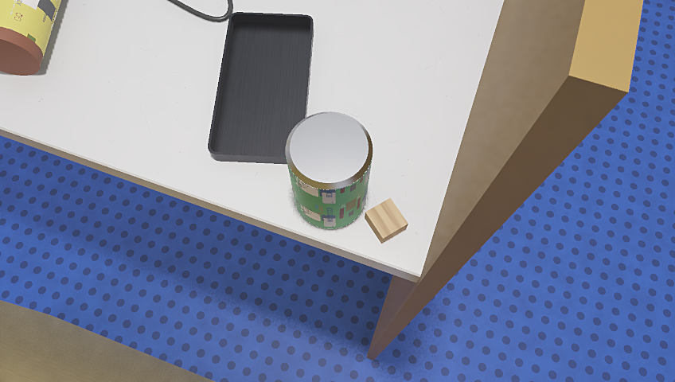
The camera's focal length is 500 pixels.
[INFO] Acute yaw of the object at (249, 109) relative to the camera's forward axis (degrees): 2
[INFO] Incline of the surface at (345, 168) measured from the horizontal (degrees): 0
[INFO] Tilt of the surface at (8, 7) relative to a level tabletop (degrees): 19
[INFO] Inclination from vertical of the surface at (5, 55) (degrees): 0
